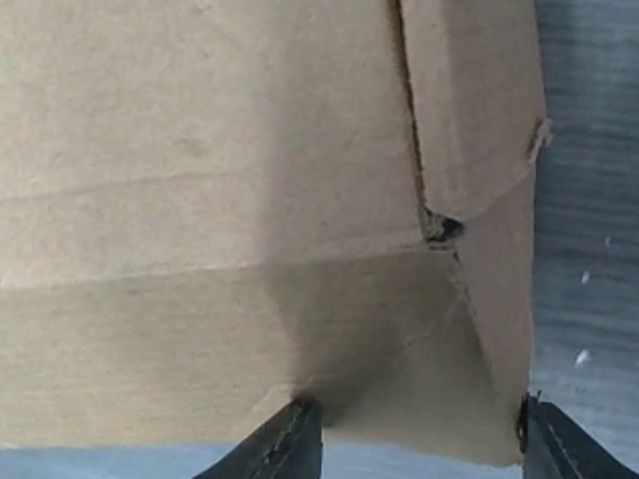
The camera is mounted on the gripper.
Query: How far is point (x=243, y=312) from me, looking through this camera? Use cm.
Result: Roughly 13.4 cm.
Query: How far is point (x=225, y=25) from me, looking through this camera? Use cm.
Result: Roughly 12.7 cm.
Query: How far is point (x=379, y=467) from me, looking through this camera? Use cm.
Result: Roughly 18.6 cm.
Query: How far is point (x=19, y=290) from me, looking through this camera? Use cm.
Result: Roughly 14.1 cm.
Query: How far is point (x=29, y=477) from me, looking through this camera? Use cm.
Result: Roughly 23.8 cm.
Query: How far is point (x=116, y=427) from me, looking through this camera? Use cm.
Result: Roughly 16.8 cm.
